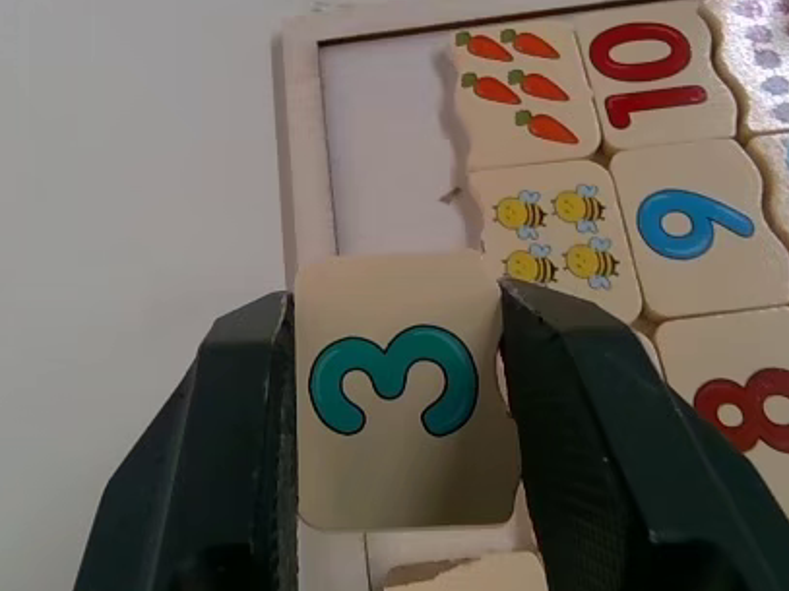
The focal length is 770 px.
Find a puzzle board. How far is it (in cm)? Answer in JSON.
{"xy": [301, 107], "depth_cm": 17.1}
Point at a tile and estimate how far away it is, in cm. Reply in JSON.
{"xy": [404, 409], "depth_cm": 9.4}
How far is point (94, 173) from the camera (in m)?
0.170
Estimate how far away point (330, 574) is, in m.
0.129
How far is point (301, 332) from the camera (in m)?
0.097
